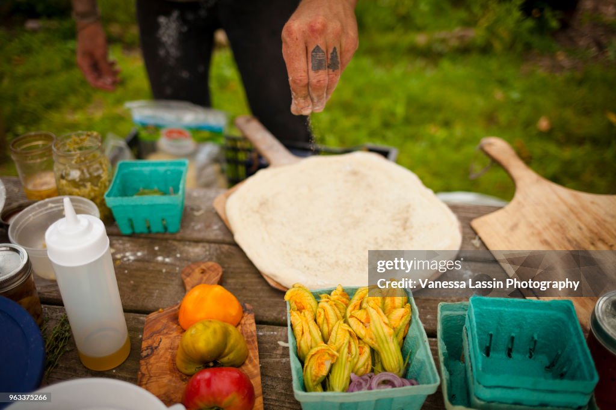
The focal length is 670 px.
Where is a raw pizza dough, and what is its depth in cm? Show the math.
Location: (334, 219)
Edge pixels: (231, 224), (451, 211)
Apparent size = sqrt((451 - 231)**2 + (224 - 211)**2) = 220 px
Physical size ~ 30.2 cm
Distance = focal length * physical size / apparent size = 670 * 30.2 / 220 = 92.0 cm
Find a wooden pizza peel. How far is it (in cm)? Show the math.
Location: (268, 153)
Edge pixels: (260, 122), (264, 279)
Apparent size = sqrt((264 - 260)**2 + (279 - 122)**2) = 157 px
Physical size ~ 25.2 cm
Distance = focal length * physical size / apparent size = 670 * 25.2 / 157 = 107.5 cm
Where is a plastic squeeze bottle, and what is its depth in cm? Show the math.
Location: (88, 288)
Edge pixels: (65, 198), (109, 367)
Apparent size = sqrt((109 - 65)**2 + (367 - 198)**2) = 175 px
Physical size ~ 17.2 cm
Distance = focal length * physical size / apparent size = 670 * 17.2 / 175 = 65.9 cm
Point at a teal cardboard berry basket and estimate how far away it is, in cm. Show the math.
Location: (527, 354)
Edge pixels: (464, 330), (597, 381)
Apparent size = sqrt((597 - 464)**2 + (381 - 330)**2) = 142 px
Physical size ~ 13.9 cm
Distance = focal length * physical size / apparent size = 670 * 13.9 / 142 = 65.6 cm
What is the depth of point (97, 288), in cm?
65.3
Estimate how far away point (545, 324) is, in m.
0.66
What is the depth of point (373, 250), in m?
0.86
